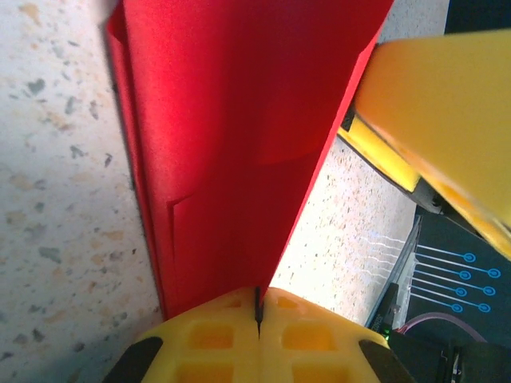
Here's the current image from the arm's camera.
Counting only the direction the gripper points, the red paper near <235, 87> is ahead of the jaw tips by 0.010 meters.
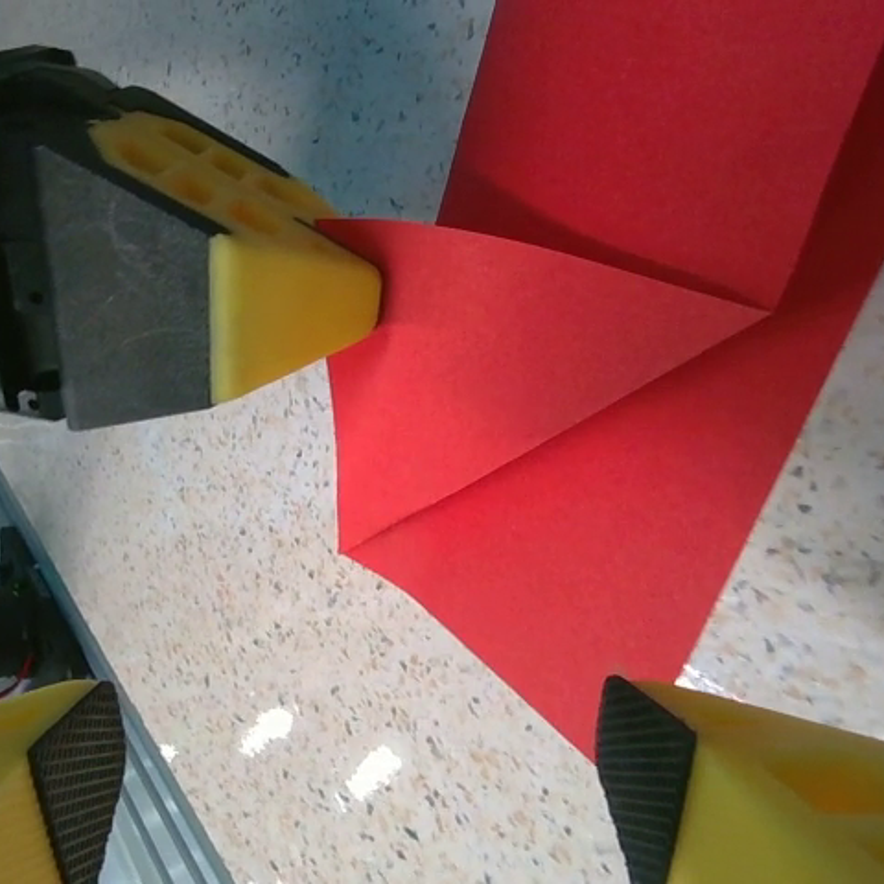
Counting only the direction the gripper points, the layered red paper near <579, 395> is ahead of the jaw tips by 0.055 meters.
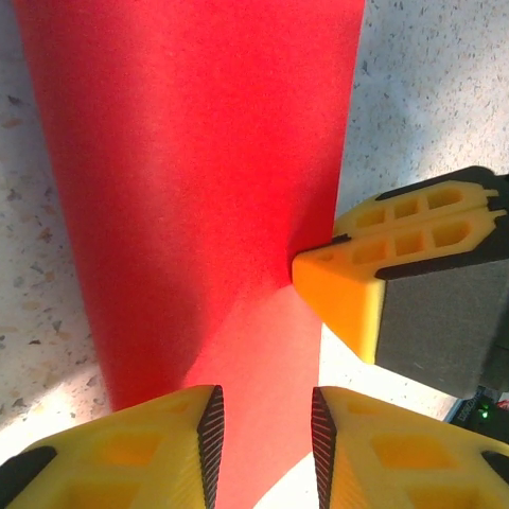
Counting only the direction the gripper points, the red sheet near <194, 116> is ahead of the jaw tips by 0.028 meters.
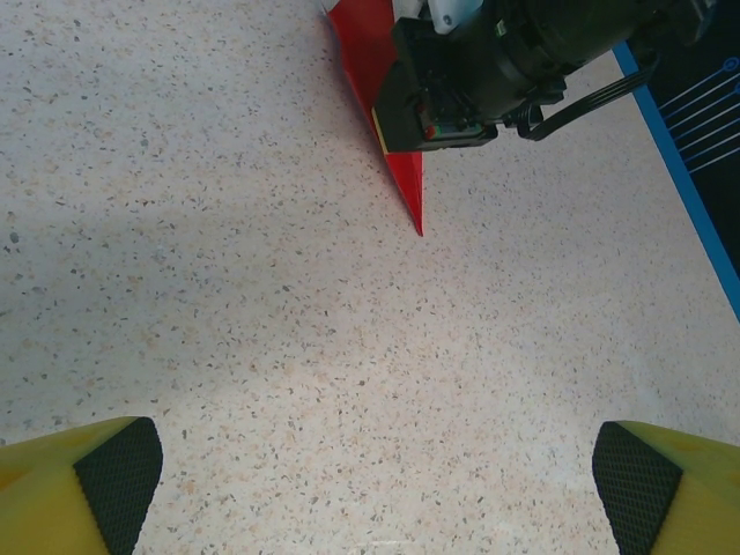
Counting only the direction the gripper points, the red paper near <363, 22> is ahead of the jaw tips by 0.317 meters.
